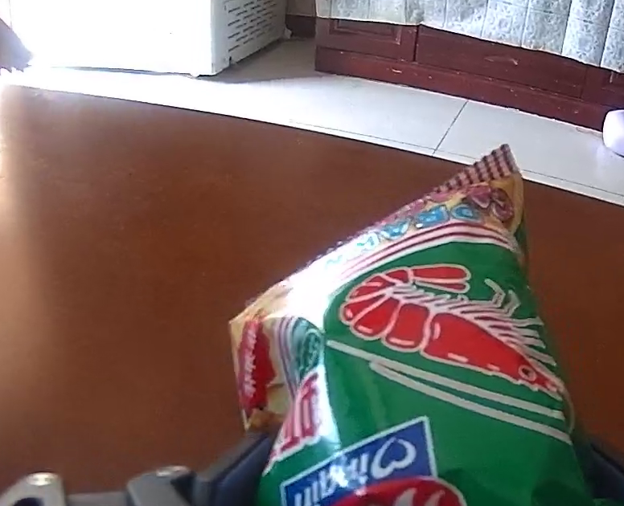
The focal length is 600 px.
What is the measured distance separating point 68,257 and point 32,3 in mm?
2128

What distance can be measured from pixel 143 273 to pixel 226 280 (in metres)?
0.04

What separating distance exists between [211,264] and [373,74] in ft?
5.61

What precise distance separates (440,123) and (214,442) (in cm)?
152.1

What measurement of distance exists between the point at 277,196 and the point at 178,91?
5.256ft

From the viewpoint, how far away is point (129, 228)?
11.14 inches

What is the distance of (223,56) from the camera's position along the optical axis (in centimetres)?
184.3

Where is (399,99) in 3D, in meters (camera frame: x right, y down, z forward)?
(0.249, -0.463, 1.726)

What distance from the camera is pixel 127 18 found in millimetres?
1813

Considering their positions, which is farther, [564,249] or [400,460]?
[564,249]

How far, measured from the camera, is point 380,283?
10.6 centimetres

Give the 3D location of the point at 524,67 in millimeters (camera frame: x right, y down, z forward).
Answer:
(611, -566, 1628)

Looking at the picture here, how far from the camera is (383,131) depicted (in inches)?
60.14

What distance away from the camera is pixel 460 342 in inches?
3.74

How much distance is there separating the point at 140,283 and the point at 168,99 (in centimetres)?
160.4

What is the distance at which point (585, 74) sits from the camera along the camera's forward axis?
5.095 ft

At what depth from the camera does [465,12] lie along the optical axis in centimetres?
160.7

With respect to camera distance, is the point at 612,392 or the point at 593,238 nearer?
the point at 612,392

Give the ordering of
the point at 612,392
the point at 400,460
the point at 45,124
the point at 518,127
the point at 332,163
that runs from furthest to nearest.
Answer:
the point at 518,127 → the point at 45,124 → the point at 332,163 → the point at 612,392 → the point at 400,460

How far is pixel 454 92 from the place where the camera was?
177.1 centimetres

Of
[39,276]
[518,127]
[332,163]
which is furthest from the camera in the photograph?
[518,127]

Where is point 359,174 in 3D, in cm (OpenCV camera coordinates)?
(2.5, -4.3, 32.1)
